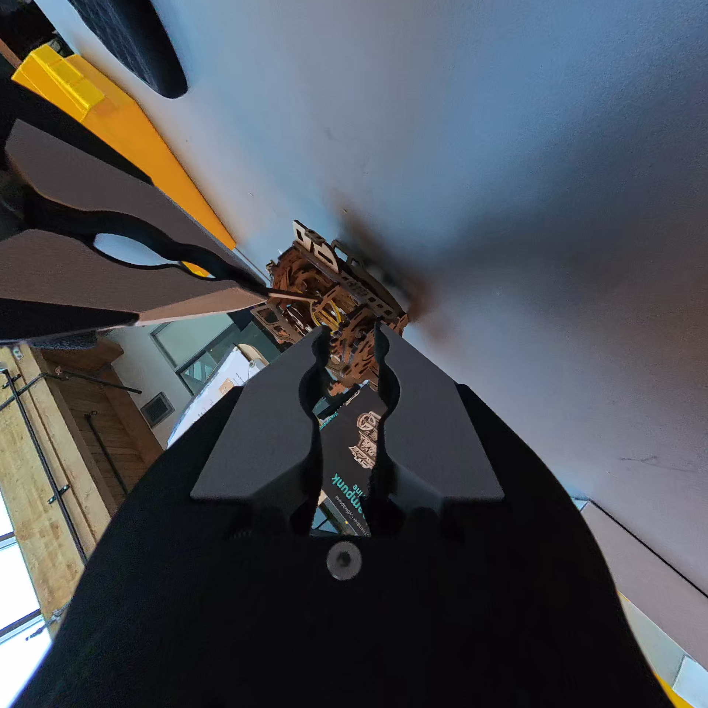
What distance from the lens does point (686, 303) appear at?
0.07 m

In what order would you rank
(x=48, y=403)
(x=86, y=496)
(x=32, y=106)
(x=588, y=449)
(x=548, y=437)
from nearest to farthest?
(x=32, y=106)
(x=588, y=449)
(x=548, y=437)
(x=86, y=496)
(x=48, y=403)

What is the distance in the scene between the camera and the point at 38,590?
3010 mm

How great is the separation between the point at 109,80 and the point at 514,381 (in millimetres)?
603

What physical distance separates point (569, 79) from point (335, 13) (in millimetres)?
74

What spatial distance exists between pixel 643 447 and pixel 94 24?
0.42 m

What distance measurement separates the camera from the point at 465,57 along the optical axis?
72 mm

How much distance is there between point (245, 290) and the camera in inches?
5.99

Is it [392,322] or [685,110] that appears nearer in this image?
[685,110]

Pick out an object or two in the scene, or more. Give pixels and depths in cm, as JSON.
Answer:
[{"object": "stick", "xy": [293, 295], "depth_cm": 16.4}, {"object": "grey table", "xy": [498, 191], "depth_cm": 9.1}, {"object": "yellow bin", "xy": [115, 115], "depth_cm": 36.6}, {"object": "brown wooden gear model", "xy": [306, 276], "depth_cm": 19.6}]

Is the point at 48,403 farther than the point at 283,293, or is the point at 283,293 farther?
the point at 48,403

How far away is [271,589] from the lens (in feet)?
0.15

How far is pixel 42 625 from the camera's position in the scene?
2.85 m

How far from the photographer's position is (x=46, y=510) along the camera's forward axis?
3.27m

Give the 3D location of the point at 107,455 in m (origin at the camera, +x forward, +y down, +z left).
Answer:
(3.941, 1.343, 3.266)

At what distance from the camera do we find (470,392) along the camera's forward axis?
92mm

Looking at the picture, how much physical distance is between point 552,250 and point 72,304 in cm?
15.9

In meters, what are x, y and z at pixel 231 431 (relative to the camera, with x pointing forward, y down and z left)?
(0.079, 0.021, 0.033)
